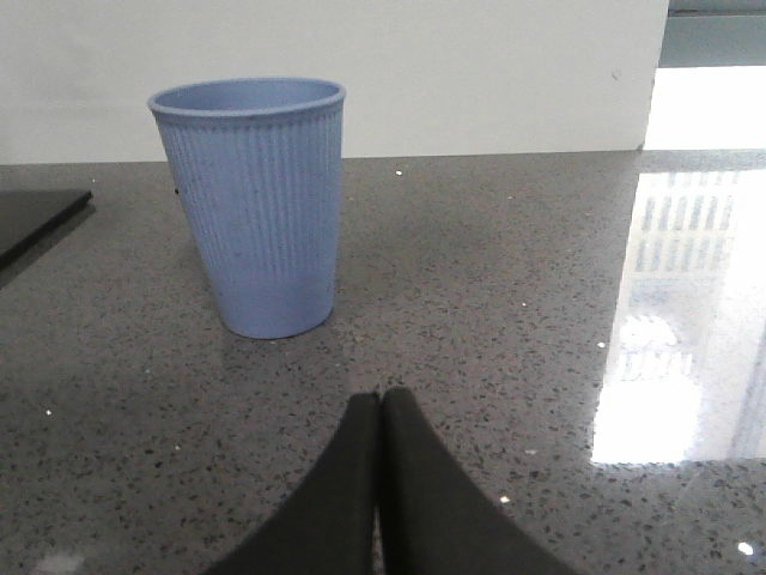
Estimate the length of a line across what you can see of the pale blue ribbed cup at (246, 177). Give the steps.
Actual size ≈ 12.2 cm
Opposite edges: (246, 79), (246, 336)
Size in the image = 336 - 79 = 257 px
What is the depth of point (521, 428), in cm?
21.8
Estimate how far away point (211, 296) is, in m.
0.315
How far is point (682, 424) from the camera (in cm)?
21.8
